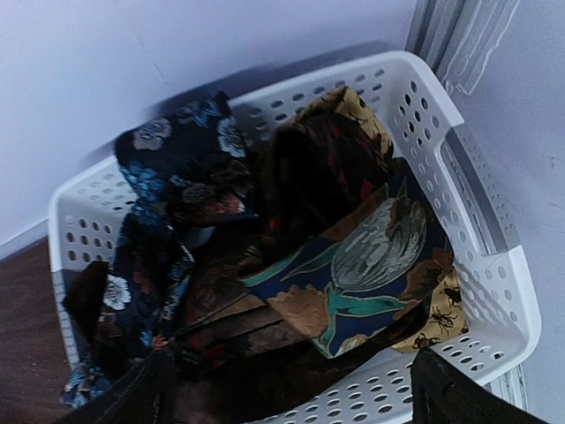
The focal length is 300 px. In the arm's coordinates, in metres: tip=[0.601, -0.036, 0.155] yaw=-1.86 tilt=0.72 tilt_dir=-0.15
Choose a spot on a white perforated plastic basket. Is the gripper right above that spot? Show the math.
White perforated plastic basket: at (397, 84)
Going straight down, the gripper lands at: (307, 341)
Offset right in the picture ≈ 0.074 m
Offset up in the picture ≈ 0.170 m
Picture right, in the arm's axes = (cos(yaw), sin(yaw)) = (cos(-1.86), sin(-1.86)) = (-0.285, -0.958)
Picture up, in the arm's axes = (-sin(yaw), cos(yaw)) = (0.958, -0.285)
Move = offset right * picture right + offset up * picture up = 0.074 * (-0.285, -0.958) + 0.170 * (0.958, -0.285) = (0.142, -0.119) m
New position = tip + move = (0.601, -0.036) + (0.142, -0.119) = (0.743, -0.155) m
Length of the move = sqrt(0.142^2 + (-0.119)^2) = 0.185 m
Lined up (within 0.02 m)? 0.185 >= 0.02, so no
